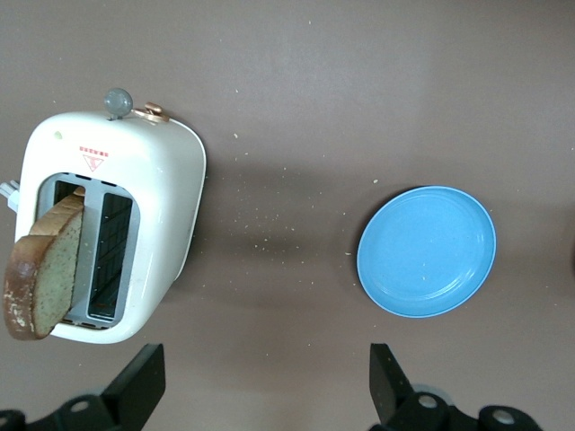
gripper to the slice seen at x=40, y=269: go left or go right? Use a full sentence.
To reach the slice seen at x=40, y=269, the hand has to go left.
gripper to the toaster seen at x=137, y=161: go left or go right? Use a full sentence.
To reach the toaster seen at x=137, y=161, the hand has to go left.
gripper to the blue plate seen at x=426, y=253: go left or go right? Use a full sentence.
To reach the blue plate seen at x=426, y=253, the hand has to go right.
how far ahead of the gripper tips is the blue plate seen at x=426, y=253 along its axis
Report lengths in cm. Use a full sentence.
Along the gripper's pointing direction, the blue plate seen at x=426, y=253 lies ahead of the fingertips by 34.2 cm.
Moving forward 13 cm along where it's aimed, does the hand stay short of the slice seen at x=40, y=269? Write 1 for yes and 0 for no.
0
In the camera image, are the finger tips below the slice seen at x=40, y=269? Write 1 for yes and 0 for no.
1.
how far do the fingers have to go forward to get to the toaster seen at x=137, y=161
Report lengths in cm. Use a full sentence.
Measured along the approach axis, the fingertips are short of the toaster seen at x=137, y=161 by 14.1 cm.
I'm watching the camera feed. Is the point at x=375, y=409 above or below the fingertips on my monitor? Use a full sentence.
The point at x=375, y=409 appears below the fingertips in the picture.
